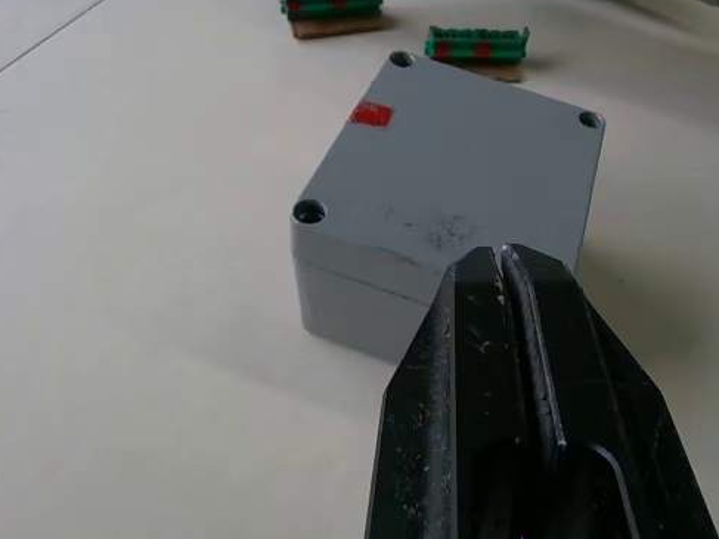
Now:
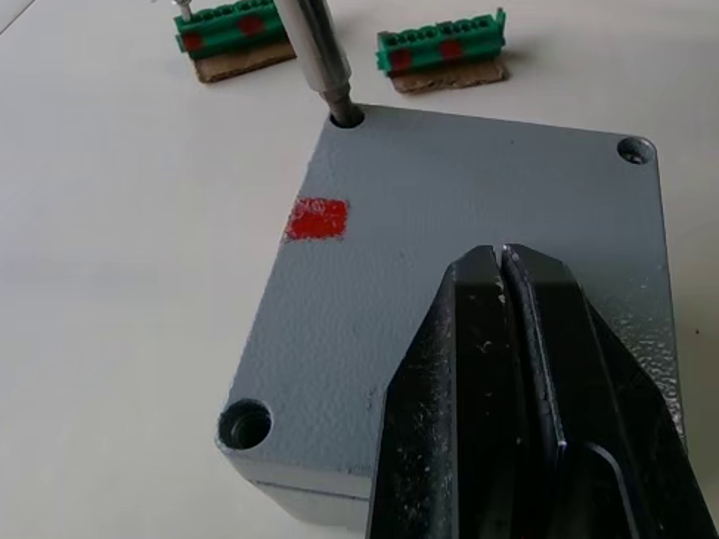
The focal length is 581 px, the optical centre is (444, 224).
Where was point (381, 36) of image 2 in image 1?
[432, 29]
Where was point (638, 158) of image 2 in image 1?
[592, 126]
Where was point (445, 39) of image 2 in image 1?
[479, 41]
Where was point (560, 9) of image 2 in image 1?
[574, 40]
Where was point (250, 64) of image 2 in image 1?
[331, 31]
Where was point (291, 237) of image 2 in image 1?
[353, 120]
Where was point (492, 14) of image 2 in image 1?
[519, 30]
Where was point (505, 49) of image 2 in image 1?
[525, 60]
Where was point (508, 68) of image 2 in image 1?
[524, 74]
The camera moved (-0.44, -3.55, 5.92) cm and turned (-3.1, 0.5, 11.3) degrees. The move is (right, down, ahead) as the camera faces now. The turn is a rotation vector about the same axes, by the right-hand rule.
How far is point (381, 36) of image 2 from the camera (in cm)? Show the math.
Match in image 1: (432, 29)
Lens distortion: small
Corrected for the turn = (432, 29) rotated by (3.1, -0.5, -11.3) degrees = (385, 0)
Disparity in y = 0 - 36 = -36 px
Pixels from centre = 0 - 224 = -224 px
Depth = (focal length × move down - pixels from centre × move ahead) / disparity = (581 × (-3.55) - (-224) × 5.92) / (-36) = (-2062.55 - (-1326.08)) / (-36) = -736.47 / (-36) = 20.5 cm
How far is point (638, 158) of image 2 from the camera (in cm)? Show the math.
Match in image 1: (592, 126)
Lens distortion: small
Corrected for the turn = (592, 126) rotated by (3.1, -0.5, -11.3) degrees = (563, 67)
Disparity in y = 67 - 158 = -91 px
Pixels from centre = 67 - 224 = -157 px
Depth = (focal length × move down - pixels from centre × move ahead) / disparity = (581 × (-3.55) - (-157) × 5.92) / (-91) = (-2062.55 - (-929.44)) / (-91) = -1133.11 / (-91) = 12.5 cm
